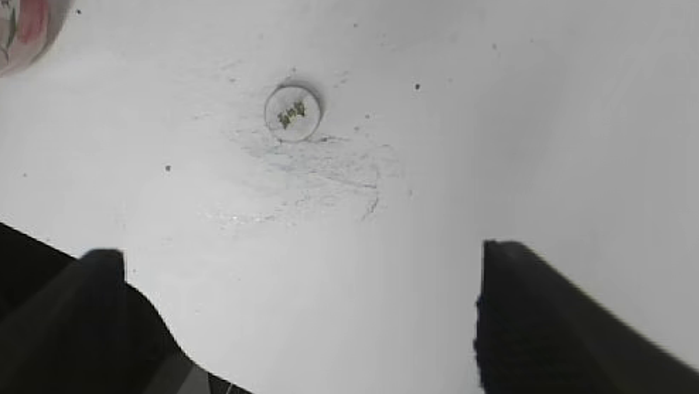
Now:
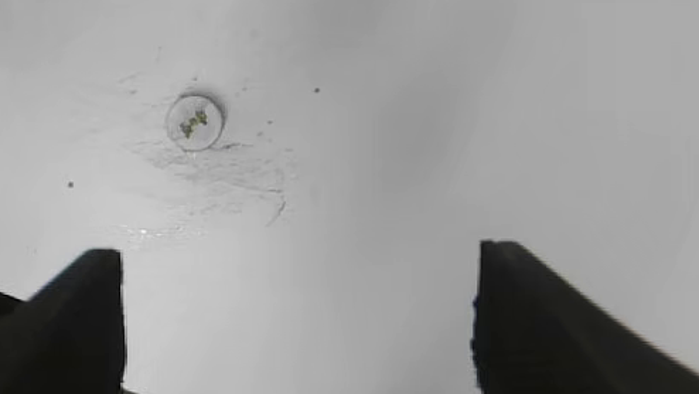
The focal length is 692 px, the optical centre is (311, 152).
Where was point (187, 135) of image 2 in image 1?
[284, 126]
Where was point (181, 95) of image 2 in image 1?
[280, 85]
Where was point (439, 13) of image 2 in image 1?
[552, 10]
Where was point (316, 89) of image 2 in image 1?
[416, 86]
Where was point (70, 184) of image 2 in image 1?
[166, 168]
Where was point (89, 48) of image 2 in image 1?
[193, 34]
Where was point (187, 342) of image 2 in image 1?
[273, 331]
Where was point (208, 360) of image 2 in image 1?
[293, 351]
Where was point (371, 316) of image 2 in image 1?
[460, 321]
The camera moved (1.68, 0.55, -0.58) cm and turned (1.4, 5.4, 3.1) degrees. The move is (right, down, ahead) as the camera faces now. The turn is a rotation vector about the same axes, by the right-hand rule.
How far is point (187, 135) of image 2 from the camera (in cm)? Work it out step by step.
Same point in image 1: (284, 126)
Lens distortion: small
With the camera's turn undone = (284, 126) rotated by (-1.4, -5.4, -3.1) degrees = (217, 146)
Shift in x = 217 − 187 = 30 px
Pixels from centre = 217 − 311 = -94 px
Depth = (focal length × move right − pixels from centre × move ahead) ÷ shift = (692 × 1.68 − (-94) × (-0.58)) ÷ 30 = (1162.56 − 54.52) ÷ 30 = 1108.04 ÷ 30 = 36.9 cm
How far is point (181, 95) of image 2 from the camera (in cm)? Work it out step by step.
Same point in image 1: (280, 85)
Lens distortion: small
With the camera's turn undone = (280, 85) rotated by (-1.4, -5.4, -3.1) degrees = (211, 105)
Shift in x = 211 − 181 = 30 px
Pixels from centre = 211 − 311 = -100 px
Depth = (focal length × move right − pixels from centre × move ahead) ÷ shift = (692 × 1.68 − (-100) × (-0.58)) ÷ 30 = (1162.56 − 58) ÷ 30 = 1104.56 ÷ 30 = 36.8 cm
